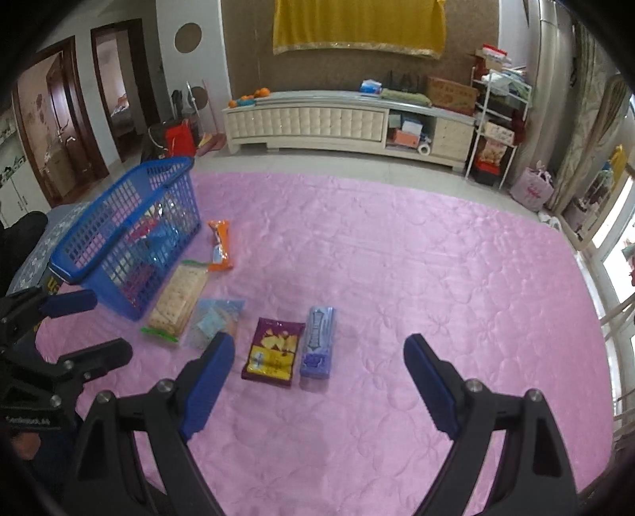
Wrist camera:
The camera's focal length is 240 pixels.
What depth would a depth sensor at the camera report for the point at (330, 455)? I need it in m. Tell me briefly.

Looks like 0.177 metres.

What depth does the camera see the point at (237, 302) at? I need it in m. Tell me briefly.

0.273 metres or so.

How much distance separates the camera from the point at (500, 142)? I need it in m. Tell me briefly.

The depth is 1.027 metres.

Camera-to-point at (222, 147) range? I need it in m. Tell me briefly.

Estimated at 1.663 metres.

In this image, which is closer: the point at (228, 424) or the point at (345, 330)? Tell me briefly.

The closer one is the point at (228, 424).

What distance separates the point at (480, 372) from the camera? I need it in m. Tell me briefly.

Its depth is about 0.216 metres.

How far does the point at (228, 424) sit from the point at (500, 142)? I need it in m. Tell me briefly.

Somewhere around 1.739 metres.

What is the Euclidean distance between the point at (237, 302) and the point at (330, 455)? I need it in m. Tell me briefly.

Looks like 0.195 metres.

